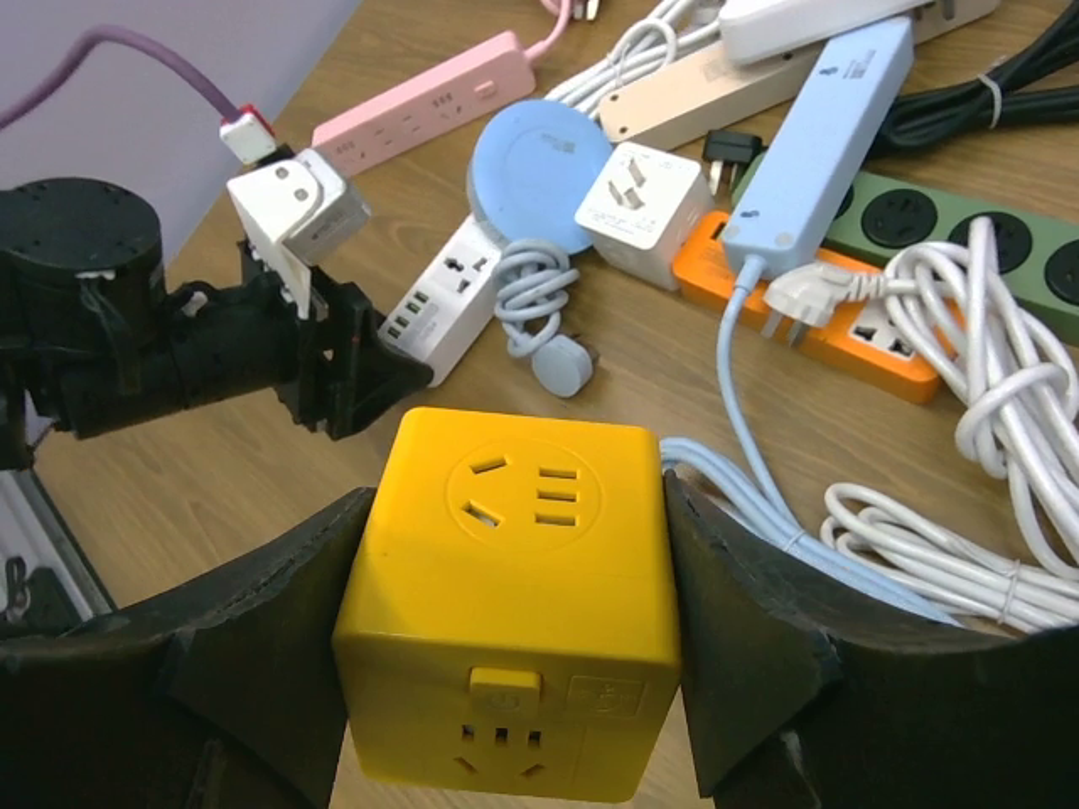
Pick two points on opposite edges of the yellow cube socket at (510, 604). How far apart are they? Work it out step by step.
Real size ≈ 5.7 cm
Endpoints: (348, 590), (676, 619)
Size in the image = √((676 − 348)² + (619 − 590)²) = 329 px
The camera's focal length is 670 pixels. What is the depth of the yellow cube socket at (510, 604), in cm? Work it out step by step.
Distance = focal length × real size ÷ size in the image = 670 × 5.7 ÷ 329 = 11.6 cm
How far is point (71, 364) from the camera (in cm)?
29.3
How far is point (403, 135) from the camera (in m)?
0.555
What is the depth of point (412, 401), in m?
0.486
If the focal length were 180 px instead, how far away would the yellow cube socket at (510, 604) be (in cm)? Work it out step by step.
Distance = focal length × real size ÷ size in the image = 180 × 5.7 ÷ 329 = 3.1 cm
